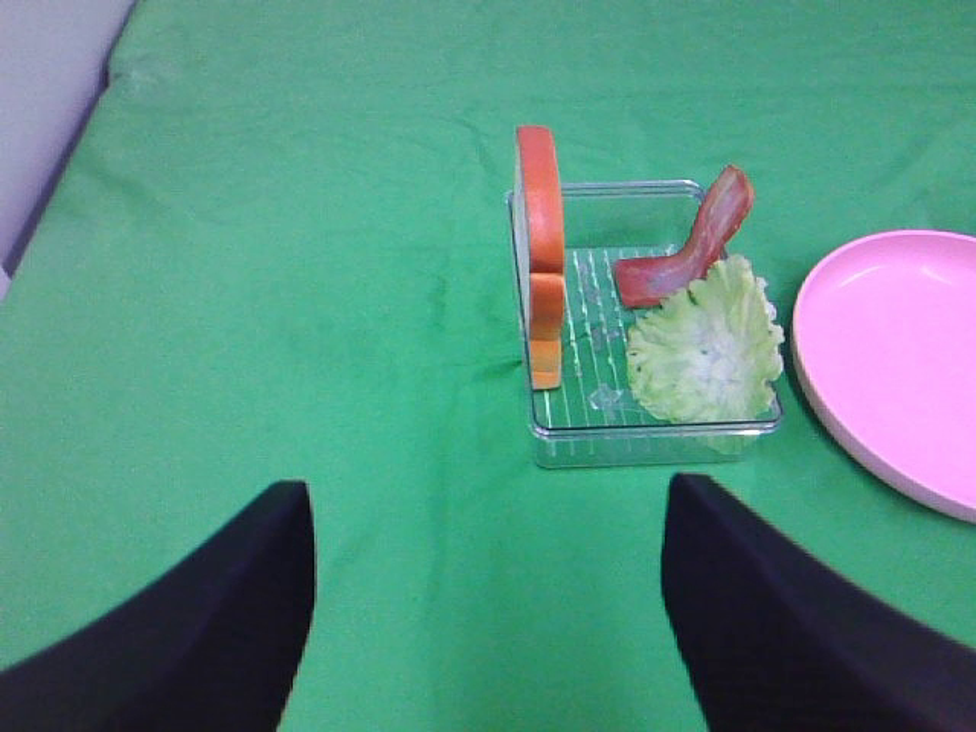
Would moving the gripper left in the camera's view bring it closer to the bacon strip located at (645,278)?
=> no
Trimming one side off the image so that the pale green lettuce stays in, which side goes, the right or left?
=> left
